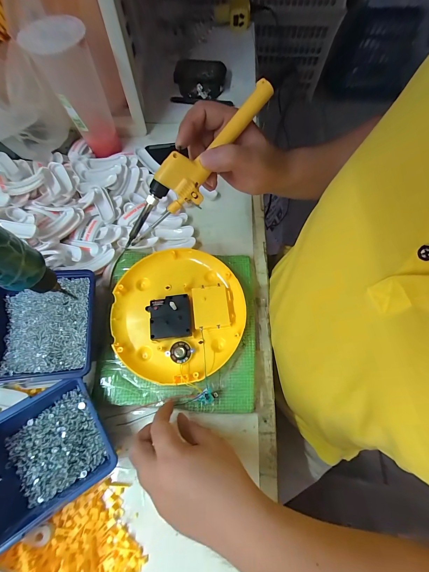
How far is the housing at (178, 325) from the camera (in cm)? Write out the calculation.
Edge pixels: (178, 248), (178, 385)
Real span ≈ 19.8 cm
Span in the image = 385 - 248 = 137 px
Focal length ≈ 240 px
Distance = focal length * real span / span in the image = 240 * 19.8 / 137 = 34.7 cm
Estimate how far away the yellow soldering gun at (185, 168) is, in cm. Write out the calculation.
Edge pixels: (266, 79), (126, 247)
Real span ≈ 22.3 cm
Span in the image = sqrt((266 - 126)^2 + (247 - 79)^2) = 219 px
Distance = focal length * real span / span in the image = 240 * 22.3 / 219 = 24.4 cm
